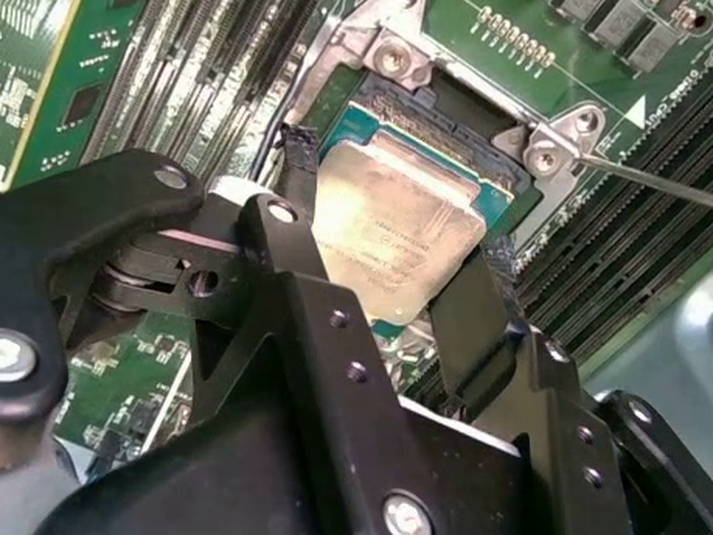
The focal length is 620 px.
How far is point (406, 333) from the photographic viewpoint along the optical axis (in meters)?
0.19

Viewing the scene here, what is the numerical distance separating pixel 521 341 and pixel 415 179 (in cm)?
4.2

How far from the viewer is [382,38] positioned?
0.14m

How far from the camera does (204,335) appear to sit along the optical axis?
0.352 ft

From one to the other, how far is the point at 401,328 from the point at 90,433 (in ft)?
0.42

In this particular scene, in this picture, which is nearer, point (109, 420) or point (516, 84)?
point (516, 84)

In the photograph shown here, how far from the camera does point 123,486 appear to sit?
0.06 m

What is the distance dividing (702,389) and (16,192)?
17.1 cm

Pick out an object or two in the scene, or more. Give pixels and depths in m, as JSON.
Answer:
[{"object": "cpu", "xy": [396, 216], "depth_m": 0.144}]

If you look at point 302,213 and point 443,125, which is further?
point 443,125

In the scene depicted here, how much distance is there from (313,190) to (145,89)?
55 mm

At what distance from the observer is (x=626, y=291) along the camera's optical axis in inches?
7.19

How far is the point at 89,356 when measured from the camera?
0.655ft

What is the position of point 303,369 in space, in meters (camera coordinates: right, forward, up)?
(-0.006, 0.076, -0.012)

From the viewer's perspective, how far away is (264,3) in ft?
0.46

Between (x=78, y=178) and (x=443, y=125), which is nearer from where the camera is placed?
(x=78, y=178)

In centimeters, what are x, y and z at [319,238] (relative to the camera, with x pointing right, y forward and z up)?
(-0.9, 14.5, 0.7)

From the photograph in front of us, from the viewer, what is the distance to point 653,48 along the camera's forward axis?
141 millimetres
